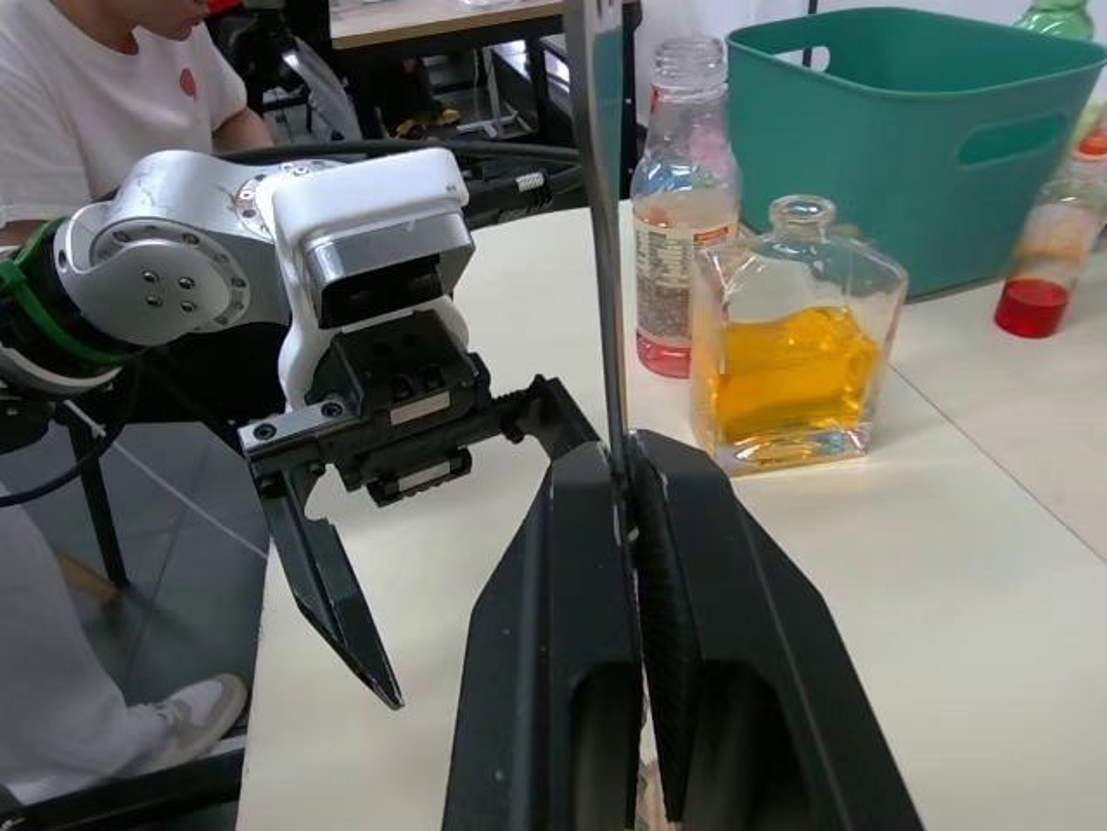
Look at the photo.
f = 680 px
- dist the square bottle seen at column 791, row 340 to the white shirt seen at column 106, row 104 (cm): 92.1
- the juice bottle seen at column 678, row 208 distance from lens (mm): 384
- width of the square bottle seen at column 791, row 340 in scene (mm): 98
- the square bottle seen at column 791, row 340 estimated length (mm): 143
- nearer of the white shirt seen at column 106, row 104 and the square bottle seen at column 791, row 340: square bottle
